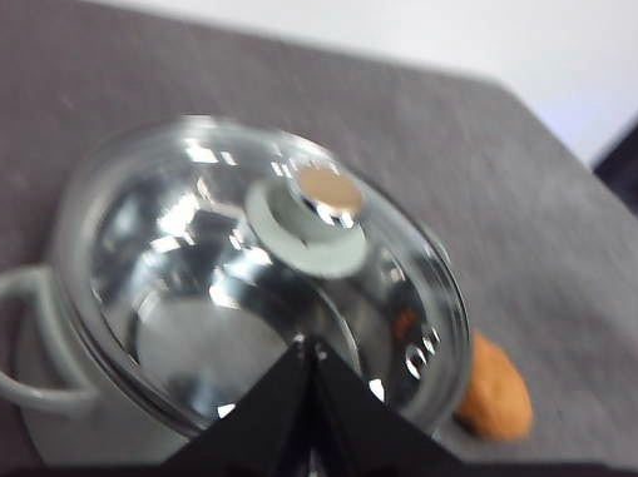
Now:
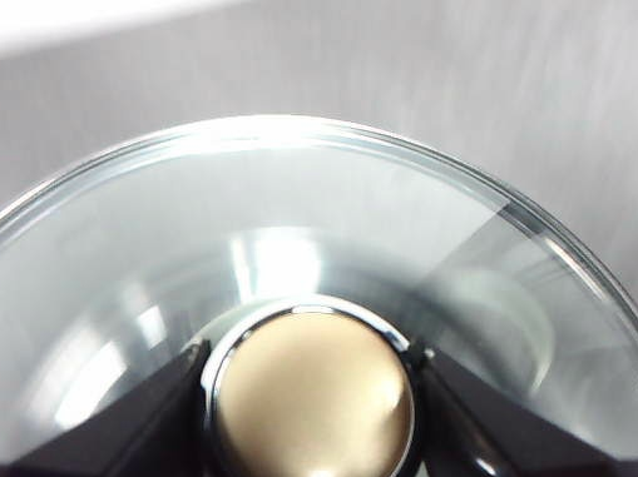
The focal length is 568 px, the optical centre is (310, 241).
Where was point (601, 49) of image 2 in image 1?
[500, 167]
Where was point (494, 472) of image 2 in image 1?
on the gripper
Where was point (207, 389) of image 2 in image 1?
moved
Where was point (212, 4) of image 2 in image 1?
[222, 28]
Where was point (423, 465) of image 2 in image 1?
on the gripper
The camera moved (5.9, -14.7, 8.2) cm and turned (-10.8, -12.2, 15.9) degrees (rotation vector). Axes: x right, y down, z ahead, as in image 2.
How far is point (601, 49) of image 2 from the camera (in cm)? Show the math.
Match in image 1: (500, 167)
Lens distortion: small
Without the rotation = (500, 167) rotated by (10.8, 12.2, -15.9) degrees = (612, -35)
Disparity in y = -35 - 49 = -84 px
Pixels from centre = -35 - 241 = -276 px
Depth = (focal length * move down - pixels from centre * move ahead) / disparity = (568 * (-14.7) - (-276) * 8.2) / (-84) = (-8349.6 - (-2263.2)) / (-84) = -6086.4 / (-84) = 72.5 cm
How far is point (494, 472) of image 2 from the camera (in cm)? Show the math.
Match in image 1: it moves with the camera, so can't triangulate
Depth by eye ~ 8.3 cm
